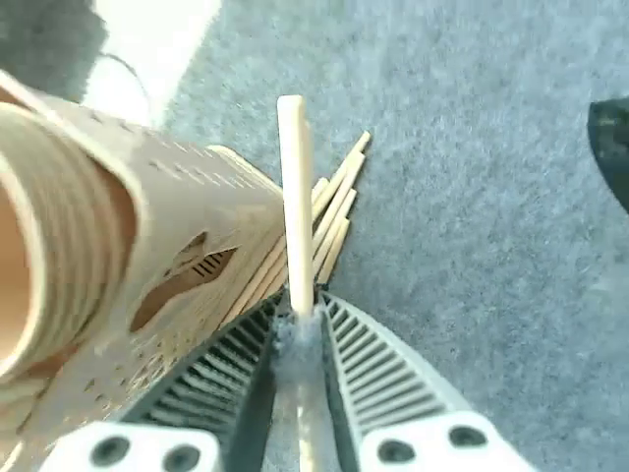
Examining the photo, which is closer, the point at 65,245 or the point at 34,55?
the point at 65,245

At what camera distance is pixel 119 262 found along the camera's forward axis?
122mm

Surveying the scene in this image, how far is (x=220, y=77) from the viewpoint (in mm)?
272

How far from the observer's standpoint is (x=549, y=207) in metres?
0.242

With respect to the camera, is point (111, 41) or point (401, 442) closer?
point (401, 442)

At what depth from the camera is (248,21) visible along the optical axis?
26.4 centimetres

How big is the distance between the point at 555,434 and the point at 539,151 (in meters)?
0.158

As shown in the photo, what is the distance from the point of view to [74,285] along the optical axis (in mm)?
108

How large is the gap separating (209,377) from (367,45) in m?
0.215

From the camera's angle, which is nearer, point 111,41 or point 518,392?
point 518,392

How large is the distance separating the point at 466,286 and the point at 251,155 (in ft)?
0.493

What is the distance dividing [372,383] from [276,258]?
18.5 centimetres

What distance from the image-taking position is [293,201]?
0.114 meters

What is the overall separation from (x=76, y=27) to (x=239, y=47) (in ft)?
0.372

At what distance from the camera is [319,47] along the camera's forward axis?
25.7cm

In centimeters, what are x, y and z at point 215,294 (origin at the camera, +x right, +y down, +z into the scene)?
(-5.2, 3.0, 23.5)

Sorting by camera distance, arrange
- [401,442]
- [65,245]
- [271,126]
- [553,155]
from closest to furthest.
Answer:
[401,442] < [65,245] < [553,155] < [271,126]

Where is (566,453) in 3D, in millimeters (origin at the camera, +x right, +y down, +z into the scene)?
(143, 122, 250)

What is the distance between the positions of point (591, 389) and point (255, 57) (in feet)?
0.885

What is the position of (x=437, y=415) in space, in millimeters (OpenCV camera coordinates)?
(23, 33, 83)

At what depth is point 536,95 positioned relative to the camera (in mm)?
237

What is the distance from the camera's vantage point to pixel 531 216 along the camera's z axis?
244 millimetres

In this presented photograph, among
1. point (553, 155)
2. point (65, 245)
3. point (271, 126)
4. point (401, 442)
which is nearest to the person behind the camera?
point (401, 442)
